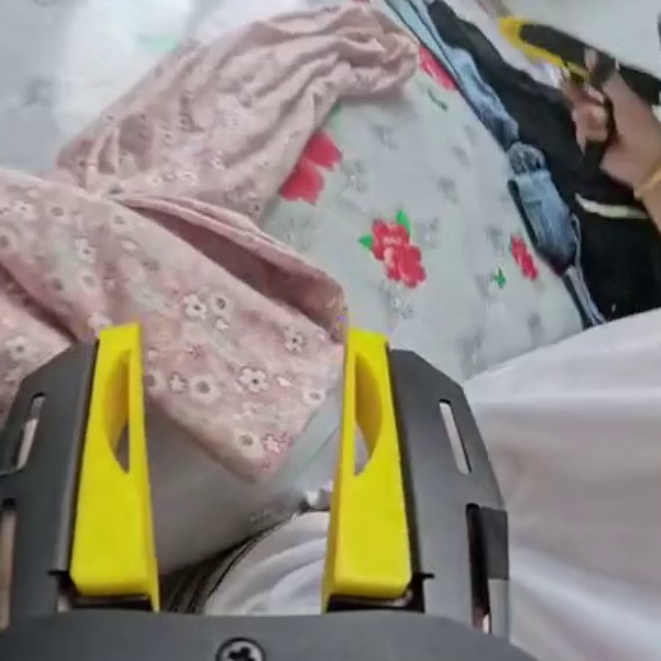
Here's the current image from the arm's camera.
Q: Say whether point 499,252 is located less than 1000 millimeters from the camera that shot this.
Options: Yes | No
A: Yes
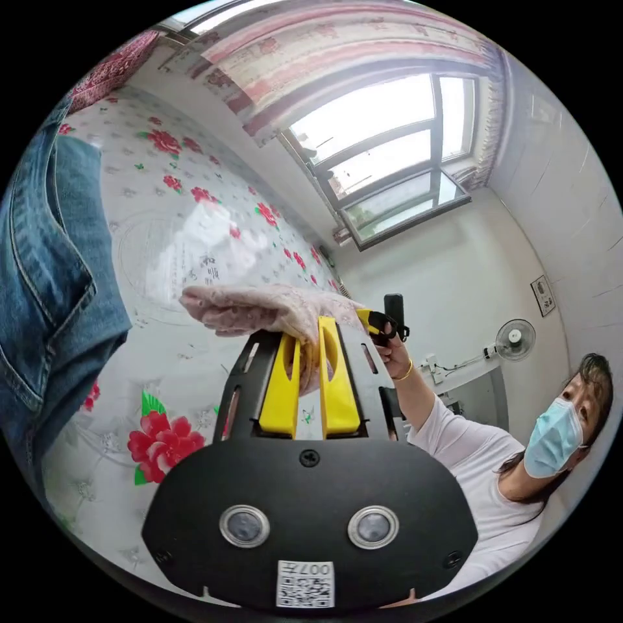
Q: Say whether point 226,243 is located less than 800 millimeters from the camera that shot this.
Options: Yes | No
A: Yes
